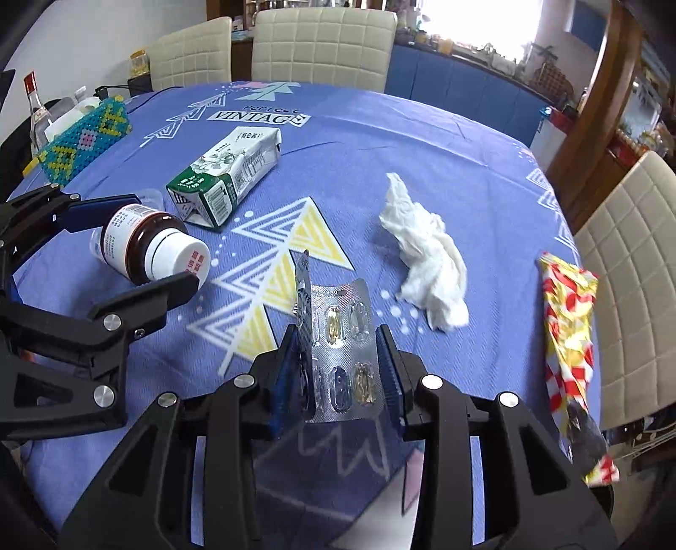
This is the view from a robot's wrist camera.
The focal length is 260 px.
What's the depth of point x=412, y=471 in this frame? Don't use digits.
Ten centimetres

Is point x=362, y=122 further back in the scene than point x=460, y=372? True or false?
True

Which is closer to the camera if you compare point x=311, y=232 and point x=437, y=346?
Point x=437, y=346

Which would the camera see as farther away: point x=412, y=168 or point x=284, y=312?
Point x=412, y=168

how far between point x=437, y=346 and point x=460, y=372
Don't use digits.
Two centimetres

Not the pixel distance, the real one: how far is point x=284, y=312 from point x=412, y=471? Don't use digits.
Twelve centimetres

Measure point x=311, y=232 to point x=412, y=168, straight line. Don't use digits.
Fourteen centimetres

